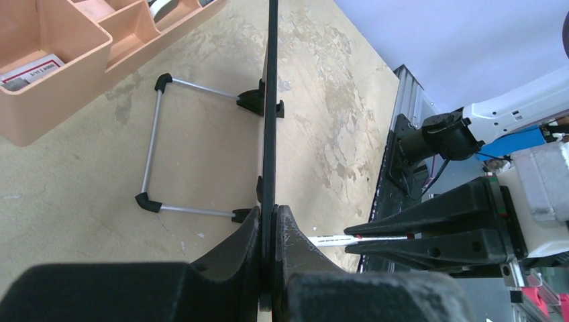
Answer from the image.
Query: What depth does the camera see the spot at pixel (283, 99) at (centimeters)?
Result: About 45.5 cm.
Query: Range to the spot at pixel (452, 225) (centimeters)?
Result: About 22.2 cm.
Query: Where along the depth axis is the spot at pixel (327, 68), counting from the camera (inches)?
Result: It's roughly 22.1 in from the lens.
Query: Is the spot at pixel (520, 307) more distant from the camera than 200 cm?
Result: no
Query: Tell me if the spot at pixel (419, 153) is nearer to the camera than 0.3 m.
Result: no
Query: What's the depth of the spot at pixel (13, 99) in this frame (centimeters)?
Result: It's about 18.0 cm away.
